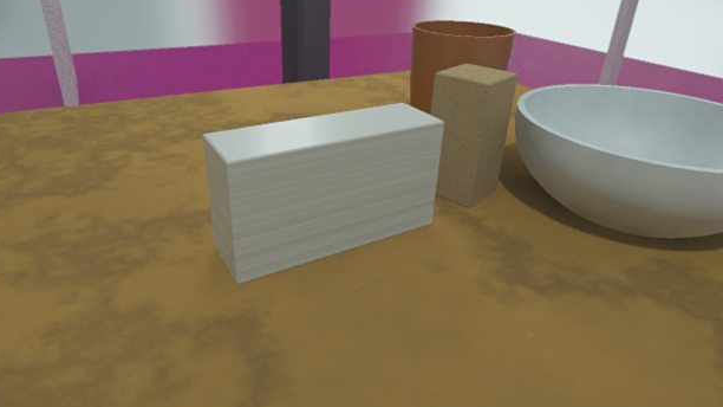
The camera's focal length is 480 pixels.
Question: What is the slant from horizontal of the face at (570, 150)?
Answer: 88°

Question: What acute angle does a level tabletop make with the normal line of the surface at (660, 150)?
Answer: 39°

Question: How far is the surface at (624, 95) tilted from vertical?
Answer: 3°

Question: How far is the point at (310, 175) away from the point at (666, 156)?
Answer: 27.3 cm

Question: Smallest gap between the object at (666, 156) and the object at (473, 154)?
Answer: 0.5 cm

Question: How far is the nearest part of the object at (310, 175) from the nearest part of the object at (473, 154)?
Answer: 2.3 cm

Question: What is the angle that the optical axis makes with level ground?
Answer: 29°

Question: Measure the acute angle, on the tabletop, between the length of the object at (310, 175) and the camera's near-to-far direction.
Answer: 57°

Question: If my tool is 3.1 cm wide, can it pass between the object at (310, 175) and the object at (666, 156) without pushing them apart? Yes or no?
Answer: yes

